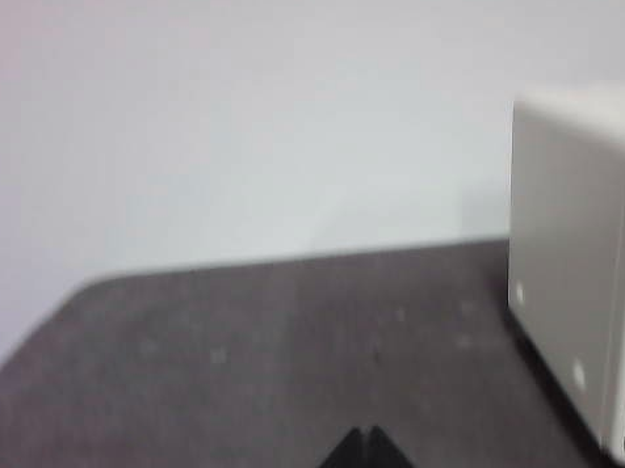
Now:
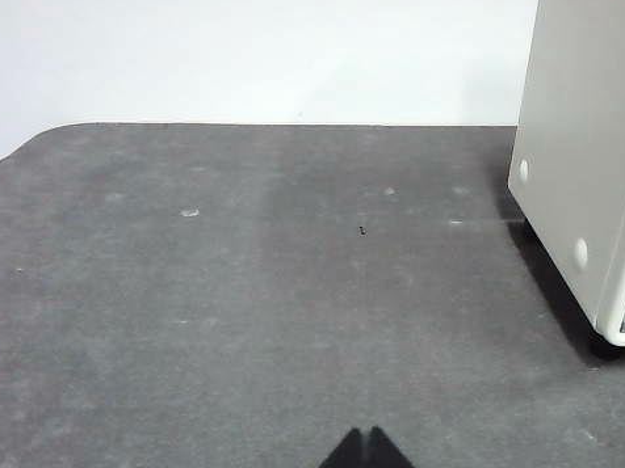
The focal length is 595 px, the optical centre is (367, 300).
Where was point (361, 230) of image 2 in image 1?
[376, 356]
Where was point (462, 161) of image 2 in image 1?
[465, 278]
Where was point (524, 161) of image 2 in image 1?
[519, 286]
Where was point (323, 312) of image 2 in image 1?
hidden
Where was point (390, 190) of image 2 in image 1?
[400, 313]
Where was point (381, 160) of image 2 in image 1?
[390, 284]
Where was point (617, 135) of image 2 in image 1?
[592, 274]
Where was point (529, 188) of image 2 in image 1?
[527, 309]
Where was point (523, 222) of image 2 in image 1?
[527, 338]
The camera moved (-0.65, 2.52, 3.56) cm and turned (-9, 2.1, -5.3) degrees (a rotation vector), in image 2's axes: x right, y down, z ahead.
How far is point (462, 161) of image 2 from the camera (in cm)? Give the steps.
In image 1: (465, 278)
Lens distortion: small
With the camera's turn undone = (465, 278) rotated by (9, -2.1, 5.3) degrees = (450, 192)
Shift in y = 192 − 161 = 31 px
Pixels from centre = 192 − 300 = -108 px
Depth = (focal length × move down − pixels from centre × move ahead) / shift = (595 × 2.52 − (-108) × 3.56) / 31 = (1499.4 − (-384.48)) / 31 = 1883.88 / 31 = 60.8 cm
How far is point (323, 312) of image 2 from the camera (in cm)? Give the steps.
In image 1: hidden, so can't triangulate
Estimated depth ≈ 37.6 cm
